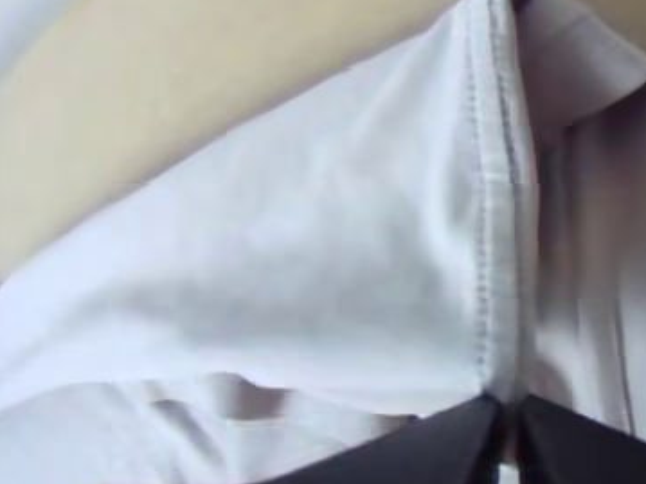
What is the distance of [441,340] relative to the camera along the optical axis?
129 mm

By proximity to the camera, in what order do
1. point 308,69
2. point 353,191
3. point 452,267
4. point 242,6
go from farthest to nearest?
point 242,6
point 308,69
point 353,191
point 452,267

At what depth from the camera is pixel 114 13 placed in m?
0.318

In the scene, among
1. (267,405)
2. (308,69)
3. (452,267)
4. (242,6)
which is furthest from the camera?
(242,6)

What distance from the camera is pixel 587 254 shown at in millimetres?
134

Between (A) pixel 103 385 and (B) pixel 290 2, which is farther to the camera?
(A) pixel 103 385

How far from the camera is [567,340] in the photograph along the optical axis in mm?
134

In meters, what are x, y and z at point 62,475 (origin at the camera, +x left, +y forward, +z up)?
(0.147, 0.294, -0.119)

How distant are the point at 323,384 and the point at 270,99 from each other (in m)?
0.107

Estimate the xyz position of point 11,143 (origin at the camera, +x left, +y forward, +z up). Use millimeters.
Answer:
(227, 398, 67)

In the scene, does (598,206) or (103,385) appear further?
(103,385)

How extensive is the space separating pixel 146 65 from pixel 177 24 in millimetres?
26

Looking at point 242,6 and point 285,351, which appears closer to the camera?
point 285,351

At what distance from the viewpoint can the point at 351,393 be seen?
151mm

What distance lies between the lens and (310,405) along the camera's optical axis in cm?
16.8

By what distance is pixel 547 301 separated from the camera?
13.8cm

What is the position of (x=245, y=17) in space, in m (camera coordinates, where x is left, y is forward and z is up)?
(0.035, 0.235, 0.088)

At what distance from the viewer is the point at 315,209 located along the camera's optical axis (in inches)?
6.00

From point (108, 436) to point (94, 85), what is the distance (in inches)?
7.03

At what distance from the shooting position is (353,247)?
0.472ft

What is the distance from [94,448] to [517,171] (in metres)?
0.237

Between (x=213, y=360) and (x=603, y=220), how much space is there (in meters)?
0.118

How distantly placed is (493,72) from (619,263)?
54 millimetres
